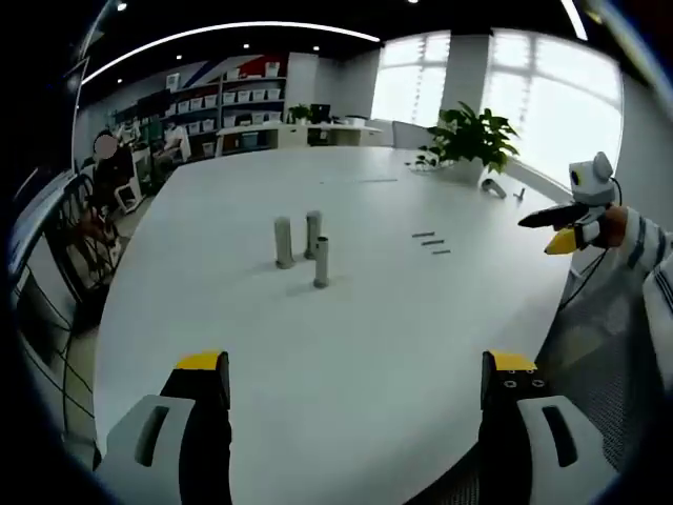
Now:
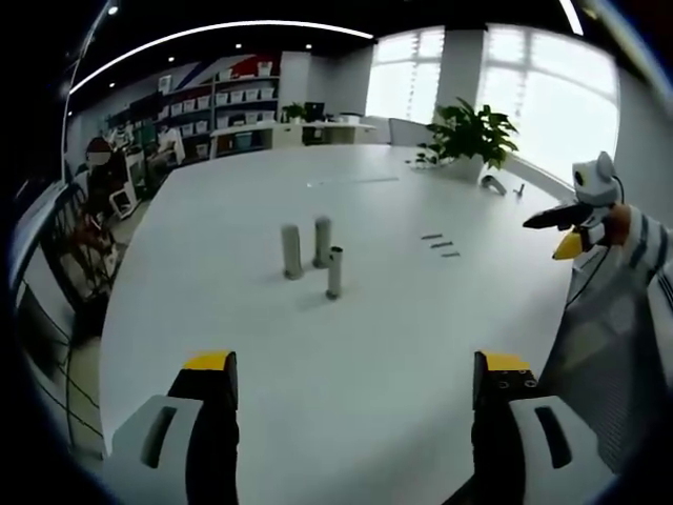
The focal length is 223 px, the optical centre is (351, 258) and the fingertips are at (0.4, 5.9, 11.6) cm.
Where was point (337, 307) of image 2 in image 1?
[325, 298]
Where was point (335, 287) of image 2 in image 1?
[323, 277]
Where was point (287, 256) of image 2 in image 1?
[279, 247]
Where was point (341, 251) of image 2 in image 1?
[326, 241]
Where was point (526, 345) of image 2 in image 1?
[517, 343]
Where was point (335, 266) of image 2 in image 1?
[322, 255]
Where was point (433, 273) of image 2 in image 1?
[423, 269]
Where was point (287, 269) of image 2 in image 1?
[279, 260]
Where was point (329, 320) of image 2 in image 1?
[318, 310]
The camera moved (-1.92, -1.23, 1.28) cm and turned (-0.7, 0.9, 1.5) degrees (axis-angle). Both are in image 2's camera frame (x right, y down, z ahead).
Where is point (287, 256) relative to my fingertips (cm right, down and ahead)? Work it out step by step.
Match in image 1: (279, 247)
Lens distortion: too large to triangulate
Depth by eye ~ 24.8 cm
Right of the camera ~ -7.3 cm
Down from the camera ~ -0.2 cm
Offset = (right, down, depth) - fingertips = (-7.3, -0.2, 24.8) - (0.4, 5.9, 11.6) = (-7.7, -6.1, 13.2) cm
Between the fingers? no
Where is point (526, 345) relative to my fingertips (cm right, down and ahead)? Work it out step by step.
Match in image 1: (517, 343)
Lens distortion: too large to triangulate
Depth by eye ~ 20.0 cm
Right of the camera ~ 22.1 cm
Down from the camera ~ 11.0 cm
Offset = (right, down, depth) - fingertips = (22.1, 11.0, 20.0) - (0.4, 5.9, 11.6) = (21.7, 5.1, 8.4) cm
Between the fingers? no
